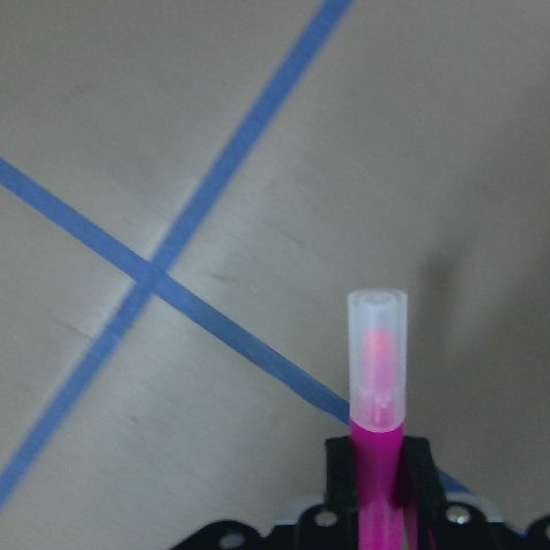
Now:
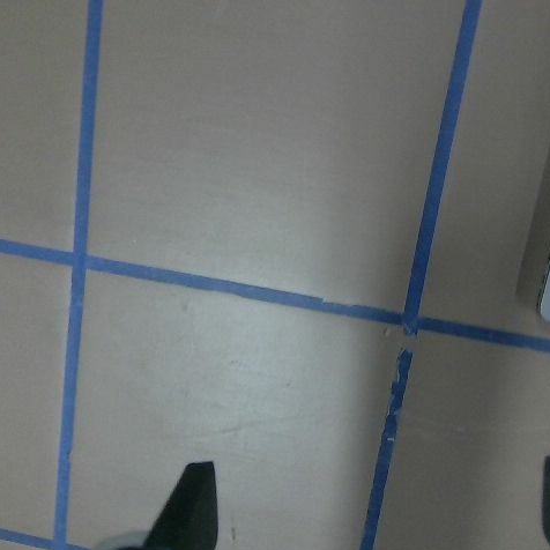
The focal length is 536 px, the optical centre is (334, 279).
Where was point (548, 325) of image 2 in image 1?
out of view
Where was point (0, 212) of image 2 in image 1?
[66, 148]
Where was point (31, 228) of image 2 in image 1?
[103, 195]
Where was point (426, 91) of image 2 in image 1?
out of view
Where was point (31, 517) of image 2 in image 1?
out of view
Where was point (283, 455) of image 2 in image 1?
out of view
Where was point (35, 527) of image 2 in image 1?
out of view
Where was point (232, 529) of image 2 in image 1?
out of view
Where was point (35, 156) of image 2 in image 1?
[165, 94]
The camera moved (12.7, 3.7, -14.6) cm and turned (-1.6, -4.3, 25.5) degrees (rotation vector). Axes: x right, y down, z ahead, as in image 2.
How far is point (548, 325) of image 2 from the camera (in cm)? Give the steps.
Same point in image 1: out of view, so can't triangulate
Estimated depth ≈ 36.9 cm
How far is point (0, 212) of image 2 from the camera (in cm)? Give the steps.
Same point in image 1: (66, 148)
Lens distortion: small
Without the rotation = (66, 148) rotated by (1.6, 4.3, -25.5) degrees = (80, 253)
Disparity in x = 80 - 0 = 80 px
Pixels from centre = 80 - 334 = -254 px
Depth = (focal length · move right - pixels from centre · move ahead) / disparity = (536 · 12.7 - (-254) · (-14.6)) / 80 = (6807.2 - 3708.4) / 80 = 3098.8 / 80 = 38.7 cm
